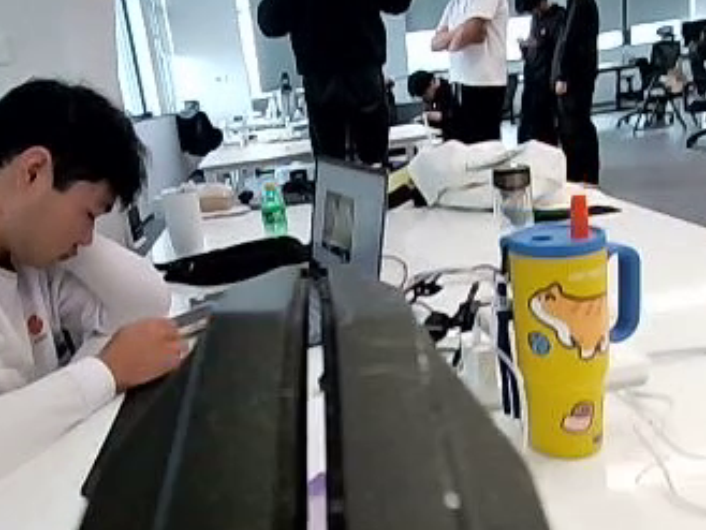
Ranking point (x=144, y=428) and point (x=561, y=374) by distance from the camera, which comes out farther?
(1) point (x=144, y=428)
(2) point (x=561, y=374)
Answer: 2
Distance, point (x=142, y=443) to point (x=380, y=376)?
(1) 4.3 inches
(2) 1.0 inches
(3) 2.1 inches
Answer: 2
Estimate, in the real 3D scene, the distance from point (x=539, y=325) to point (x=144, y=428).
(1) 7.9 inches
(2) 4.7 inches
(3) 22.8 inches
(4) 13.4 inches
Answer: 3
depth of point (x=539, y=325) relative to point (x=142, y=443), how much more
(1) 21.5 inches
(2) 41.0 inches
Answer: 1
